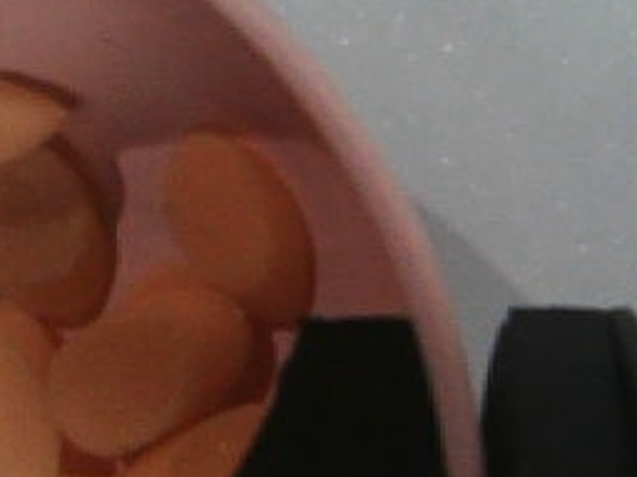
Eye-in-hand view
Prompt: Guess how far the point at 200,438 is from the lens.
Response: Approx. 0.158 meters

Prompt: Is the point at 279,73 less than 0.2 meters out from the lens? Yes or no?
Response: Yes

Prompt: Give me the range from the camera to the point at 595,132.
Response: Approx. 0.155 meters

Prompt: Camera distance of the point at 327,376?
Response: Approx. 0.108 meters

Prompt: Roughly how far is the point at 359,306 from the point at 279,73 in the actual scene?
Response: Approx. 0.033 meters

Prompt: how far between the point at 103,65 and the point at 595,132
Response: Approx. 0.062 meters

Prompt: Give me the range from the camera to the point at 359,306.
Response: Approx. 0.148 meters

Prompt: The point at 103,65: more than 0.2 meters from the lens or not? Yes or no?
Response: No

